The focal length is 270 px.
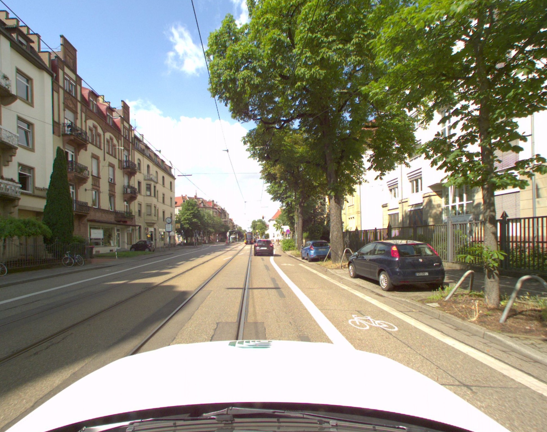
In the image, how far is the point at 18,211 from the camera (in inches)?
741

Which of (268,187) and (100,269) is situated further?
(268,187)

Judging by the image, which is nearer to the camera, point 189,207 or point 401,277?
point 401,277

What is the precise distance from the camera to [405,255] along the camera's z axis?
8.09m

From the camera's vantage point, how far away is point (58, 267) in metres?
14.1

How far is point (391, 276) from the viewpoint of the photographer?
8.07 meters

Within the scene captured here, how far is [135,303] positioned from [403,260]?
7315 millimetres

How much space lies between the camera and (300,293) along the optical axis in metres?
7.42

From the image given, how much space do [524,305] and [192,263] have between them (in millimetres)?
15664

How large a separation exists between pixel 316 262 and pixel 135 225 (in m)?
28.3

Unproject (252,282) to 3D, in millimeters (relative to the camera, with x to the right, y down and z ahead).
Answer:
(-772, 2334, 9326)

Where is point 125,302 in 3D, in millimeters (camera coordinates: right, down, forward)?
(-3715, 2141, 6224)

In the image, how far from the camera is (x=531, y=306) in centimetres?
548

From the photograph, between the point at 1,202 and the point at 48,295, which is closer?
the point at 48,295

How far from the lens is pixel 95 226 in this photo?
27874 millimetres

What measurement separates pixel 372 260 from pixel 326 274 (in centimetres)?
336

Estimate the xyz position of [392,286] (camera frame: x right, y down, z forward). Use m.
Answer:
(3.63, 2.18, 8.60)

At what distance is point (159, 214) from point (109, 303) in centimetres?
4564

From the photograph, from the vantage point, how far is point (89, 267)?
1494 centimetres

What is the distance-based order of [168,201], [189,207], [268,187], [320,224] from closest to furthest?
[268,187]
[320,224]
[168,201]
[189,207]

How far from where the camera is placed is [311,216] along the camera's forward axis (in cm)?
4103

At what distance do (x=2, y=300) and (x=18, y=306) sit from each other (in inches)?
52.5

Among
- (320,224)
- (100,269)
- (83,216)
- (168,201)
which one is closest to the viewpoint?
(100,269)
